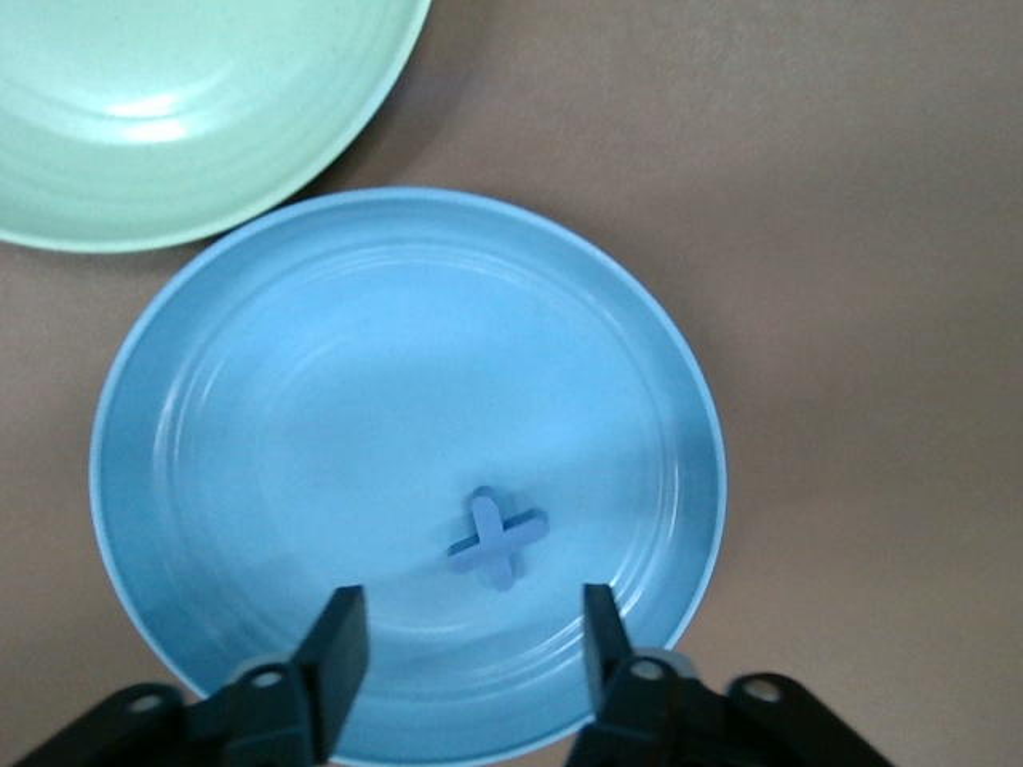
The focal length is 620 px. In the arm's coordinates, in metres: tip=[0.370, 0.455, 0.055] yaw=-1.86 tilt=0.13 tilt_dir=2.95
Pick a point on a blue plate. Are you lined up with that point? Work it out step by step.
Blue plate: pixel (406, 392)
Going straight down, the gripper lands at: (480, 523)
Offset right in the image ~ -0.023 m
Offset up in the image ~ 0.047 m
Image right, in the arm's axes = (cos(yaw), sin(yaw)) = (cos(-1.86), sin(-1.86)) = (-0.285, -0.958)
Image up, in the arm's axes = (-sin(yaw), cos(yaw)) = (0.958, -0.285)
Move = offset right * image right + offset up * image up = -0.023 * (-0.285, -0.958) + 0.047 * (0.958, -0.285) = (0.052, 0.009) m
Goal = tip + move = (0.370, 0.455) + (0.052, 0.009) = (0.422, 0.464) m
Distance to move = sqrt(0.052**2 + 0.009**2) = 0.053 m
Lined up (within 0.02 m)? 0.053 >= 0.02, so no
